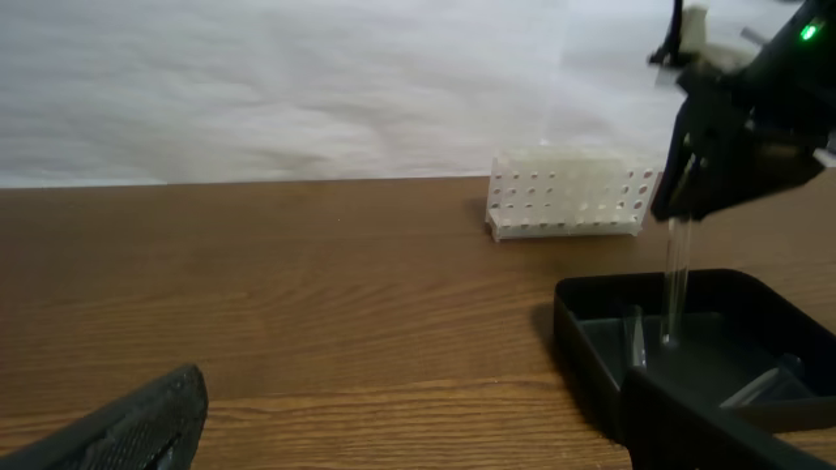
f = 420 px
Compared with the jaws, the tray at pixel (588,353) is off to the right.
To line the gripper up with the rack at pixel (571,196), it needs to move 0.17 metres to the right.
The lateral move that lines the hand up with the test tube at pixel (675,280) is 0.22 metres to the right.
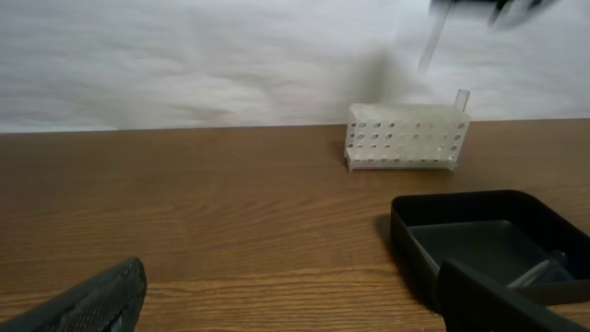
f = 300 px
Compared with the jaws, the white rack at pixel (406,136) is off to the right.
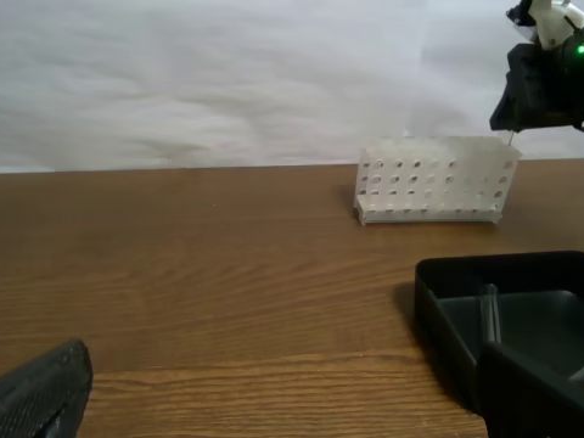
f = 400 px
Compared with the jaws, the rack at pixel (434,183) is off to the right.
